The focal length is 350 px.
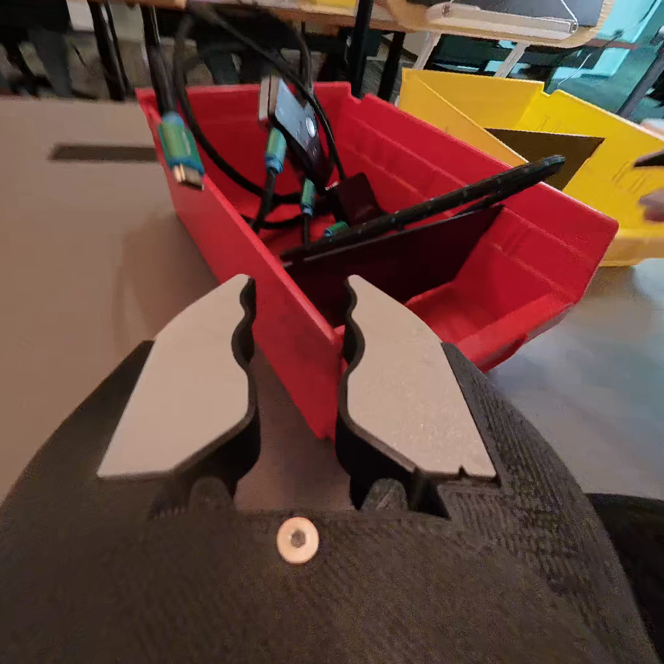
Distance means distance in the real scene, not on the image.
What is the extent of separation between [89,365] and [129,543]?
0.20 m

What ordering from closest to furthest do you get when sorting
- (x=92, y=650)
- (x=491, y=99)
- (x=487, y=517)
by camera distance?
(x=92, y=650) < (x=487, y=517) < (x=491, y=99)

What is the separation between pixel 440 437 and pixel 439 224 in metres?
0.17

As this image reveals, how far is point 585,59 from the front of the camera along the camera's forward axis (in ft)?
5.80

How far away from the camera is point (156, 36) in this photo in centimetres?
132.3

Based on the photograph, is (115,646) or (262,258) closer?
(115,646)

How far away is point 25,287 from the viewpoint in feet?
0.77

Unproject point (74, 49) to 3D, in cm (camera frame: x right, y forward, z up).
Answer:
(-217.0, 253.7, 239.5)

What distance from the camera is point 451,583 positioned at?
0.05 metres

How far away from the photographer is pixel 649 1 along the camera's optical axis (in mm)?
4453

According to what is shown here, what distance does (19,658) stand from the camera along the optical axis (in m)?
0.04

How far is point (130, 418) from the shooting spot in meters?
0.07

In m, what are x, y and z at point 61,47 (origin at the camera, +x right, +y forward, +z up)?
(-1.296, 1.432, 1.367)

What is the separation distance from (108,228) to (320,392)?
0.26m

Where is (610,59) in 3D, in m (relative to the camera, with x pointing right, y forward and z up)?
(3.938, 4.992, 3.900)

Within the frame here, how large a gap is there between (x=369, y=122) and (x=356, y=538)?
1.194ft

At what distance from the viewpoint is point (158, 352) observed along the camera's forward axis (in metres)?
0.09

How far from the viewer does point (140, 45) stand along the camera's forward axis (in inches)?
115.71

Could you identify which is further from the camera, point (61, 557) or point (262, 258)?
point (262, 258)

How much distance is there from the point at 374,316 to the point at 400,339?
1.2cm

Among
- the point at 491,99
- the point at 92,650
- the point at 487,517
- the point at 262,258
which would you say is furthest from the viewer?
the point at 491,99

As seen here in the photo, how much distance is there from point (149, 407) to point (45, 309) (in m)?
0.23

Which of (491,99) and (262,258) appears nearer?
(262,258)
